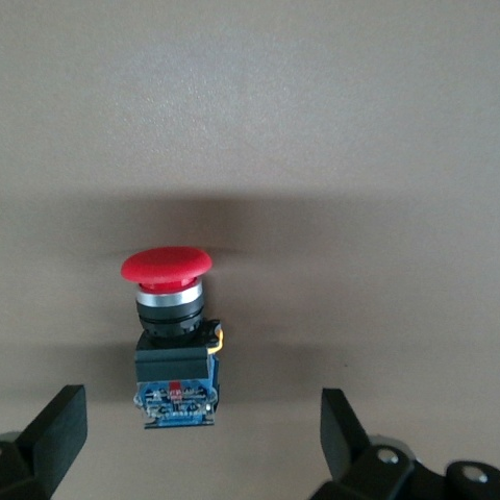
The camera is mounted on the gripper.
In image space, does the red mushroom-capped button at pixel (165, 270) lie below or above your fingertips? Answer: Above.
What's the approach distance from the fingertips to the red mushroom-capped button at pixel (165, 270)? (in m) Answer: About 0.008 m.
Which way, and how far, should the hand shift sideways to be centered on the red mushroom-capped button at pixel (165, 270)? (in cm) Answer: 1.7 cm to the left.
